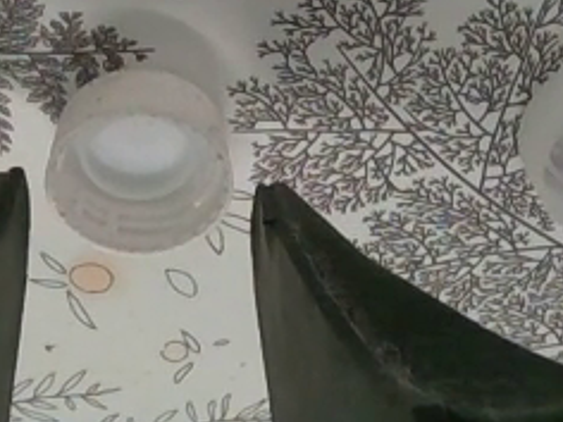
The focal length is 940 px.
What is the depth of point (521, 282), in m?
0.18
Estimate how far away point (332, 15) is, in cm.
15.5
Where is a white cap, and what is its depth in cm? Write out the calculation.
Location: (137, 177)
Edge pixels: (51, 160), (227, 160)
Size in pixels = 227 - 51 = 176 px
True size ≈ 3.1 cm
Depth = focal length · true size / size in pixels = 940 · 3.1 / 176 = 16.6 cm
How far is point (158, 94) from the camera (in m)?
0.16
